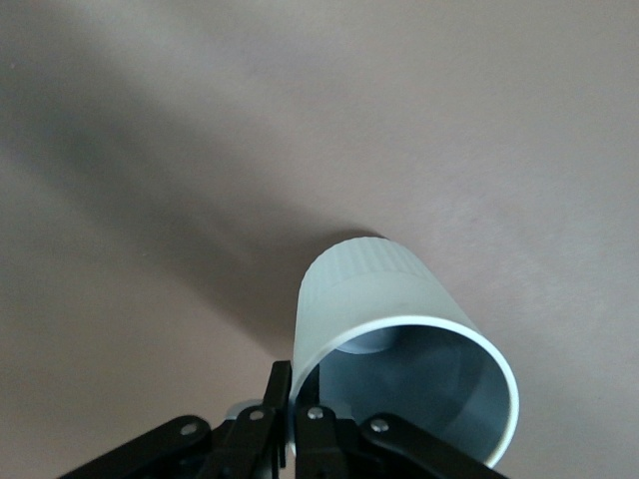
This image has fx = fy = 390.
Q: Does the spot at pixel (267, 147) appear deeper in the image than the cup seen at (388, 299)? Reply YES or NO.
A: YES
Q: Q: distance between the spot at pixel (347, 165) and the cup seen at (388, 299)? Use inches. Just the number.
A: 4.1
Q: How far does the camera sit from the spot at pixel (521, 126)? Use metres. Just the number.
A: 0.209
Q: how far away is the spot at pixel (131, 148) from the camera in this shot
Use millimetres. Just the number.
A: 222
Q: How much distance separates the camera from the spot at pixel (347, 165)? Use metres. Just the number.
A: 0.216
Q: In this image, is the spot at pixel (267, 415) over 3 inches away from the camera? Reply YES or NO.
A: YES
